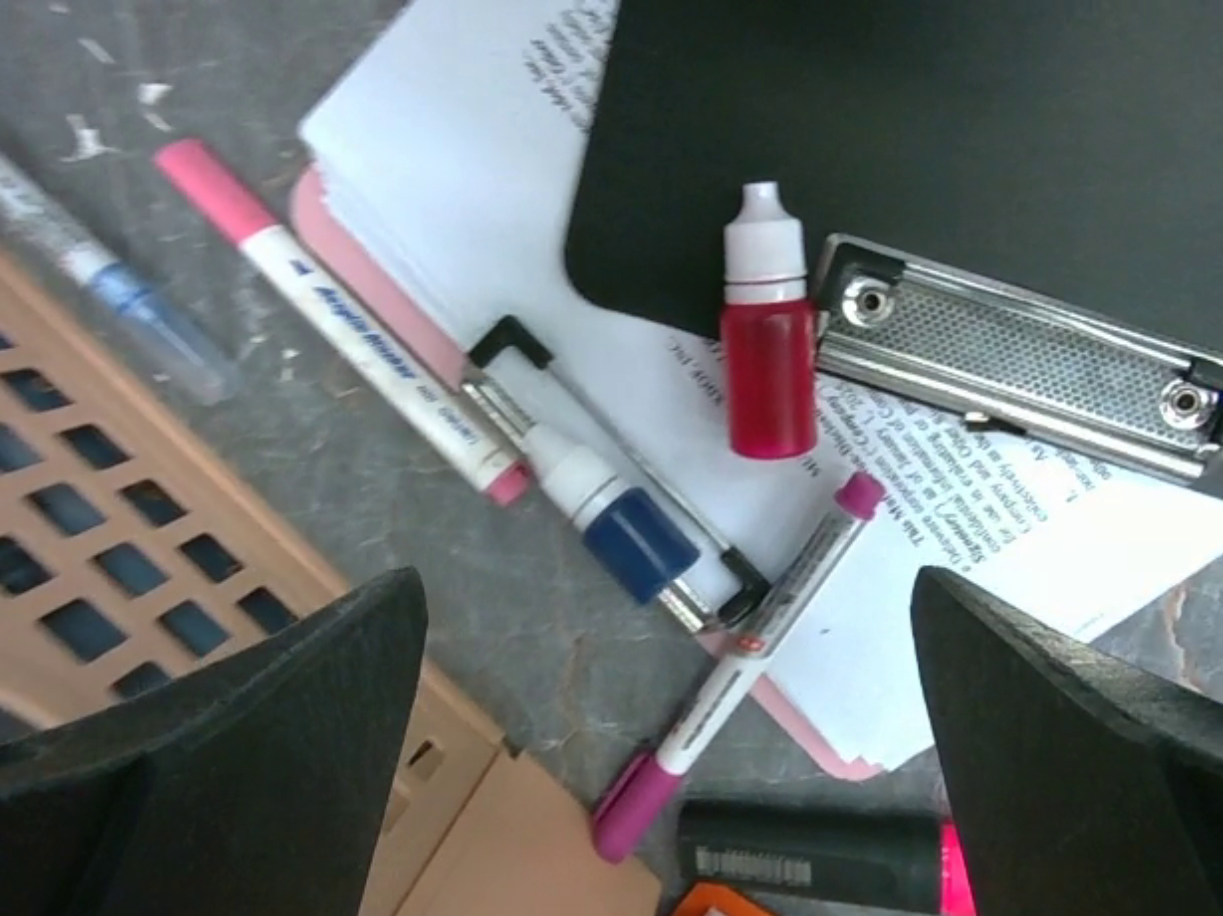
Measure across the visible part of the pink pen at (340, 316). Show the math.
True size ≈ 12.2 cm
Endpoints: (169, 145), (519, 494)
Size in pixels = √((519 − 169)² + (494 − 145)²) = 494 px
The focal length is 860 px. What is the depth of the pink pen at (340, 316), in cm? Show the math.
Depth = focal length × true size / size in pixels = 860 × 12.2 / 494 = 21.2 cm
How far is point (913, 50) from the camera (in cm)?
18.0
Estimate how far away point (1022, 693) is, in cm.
10.2
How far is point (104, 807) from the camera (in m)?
0.066
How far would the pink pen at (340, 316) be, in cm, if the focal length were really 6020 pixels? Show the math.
Depth = focal length × true size / size in pixels = 6020 × 12.2 / 494 = 148.7 cm
